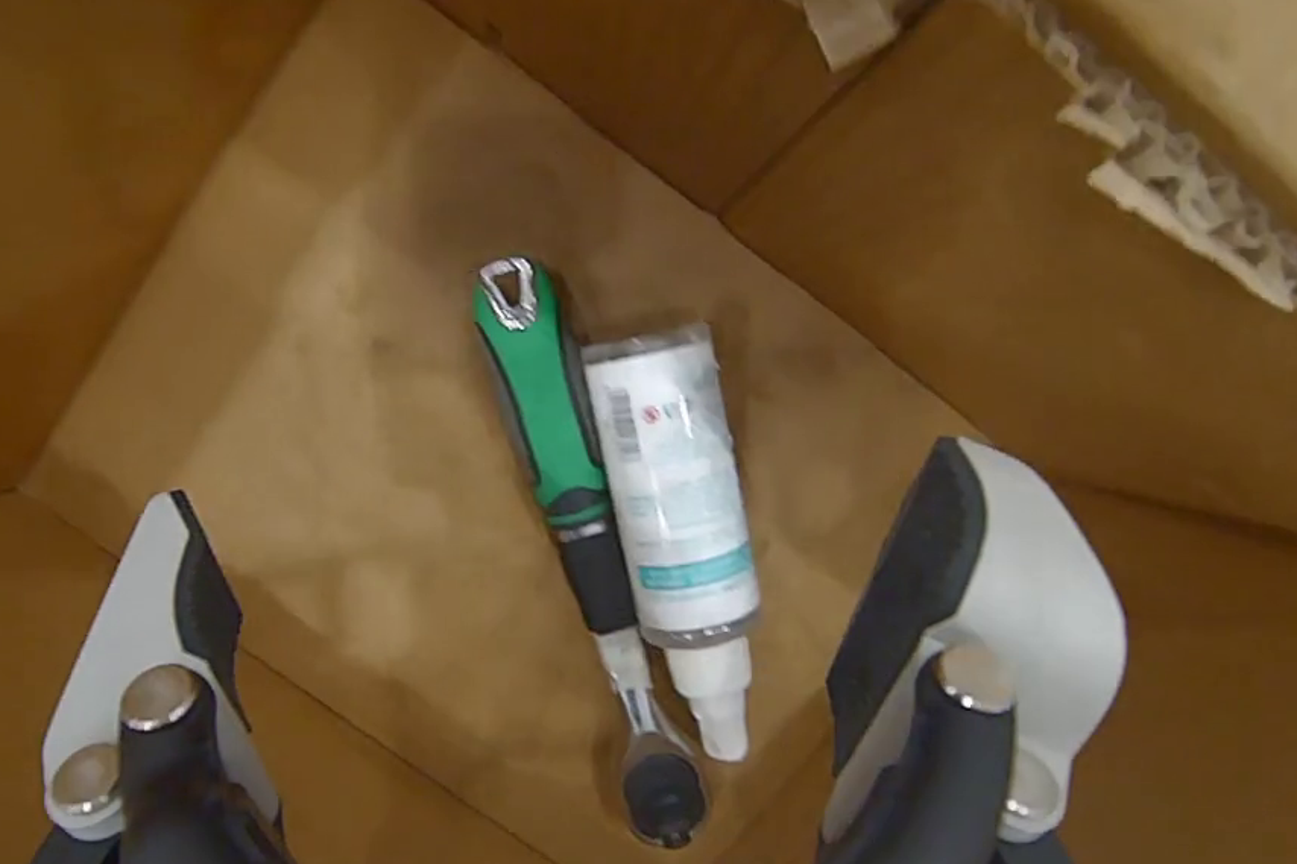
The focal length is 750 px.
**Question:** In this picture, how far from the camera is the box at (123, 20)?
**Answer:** Around 172 mm.

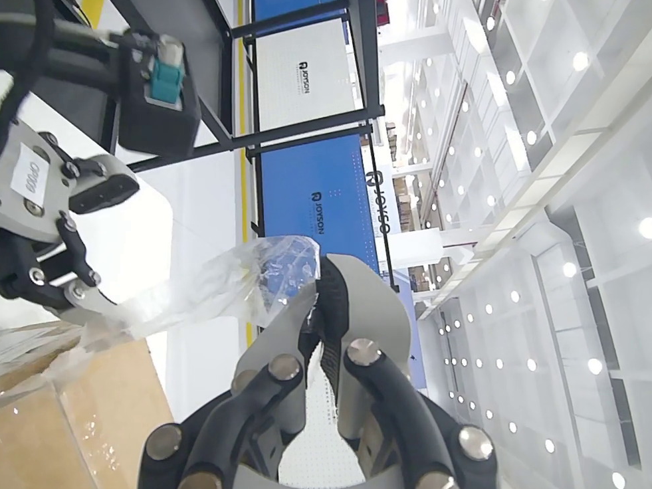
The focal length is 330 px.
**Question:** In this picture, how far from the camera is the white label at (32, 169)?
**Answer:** Around 174 mm.

